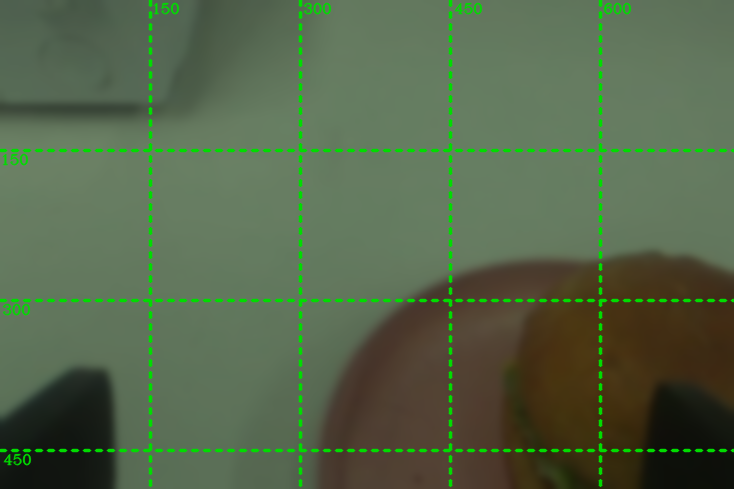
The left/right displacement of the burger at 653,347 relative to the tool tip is 8.9 centimetres right.
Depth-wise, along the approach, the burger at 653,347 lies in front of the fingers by 16.1 centimetres.
